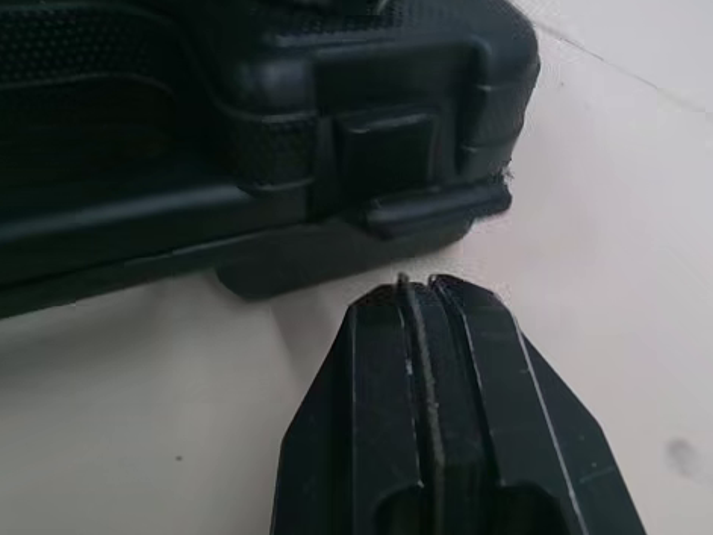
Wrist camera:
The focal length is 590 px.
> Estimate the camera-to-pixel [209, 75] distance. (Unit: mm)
88 mm
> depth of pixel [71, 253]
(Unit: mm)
84 mm
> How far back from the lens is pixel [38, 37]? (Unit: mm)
91 mm
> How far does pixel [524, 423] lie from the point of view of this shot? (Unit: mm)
62 mm
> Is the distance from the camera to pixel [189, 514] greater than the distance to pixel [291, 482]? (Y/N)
Y
